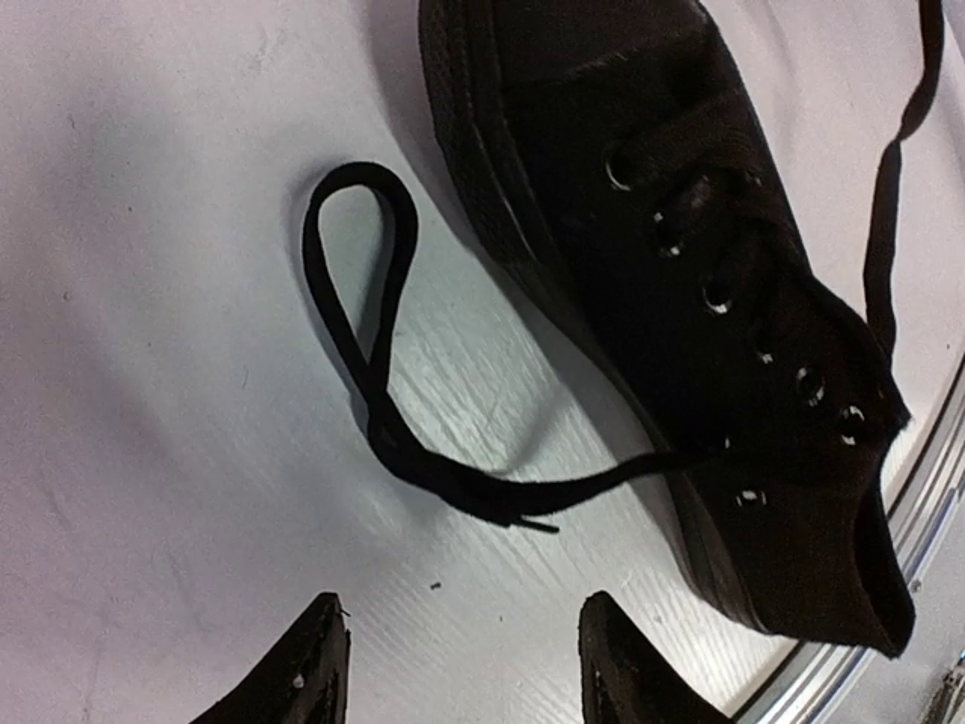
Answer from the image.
In this image, is the shoe at (709,302) less than 0.06 m from the tips of the fingers?
no
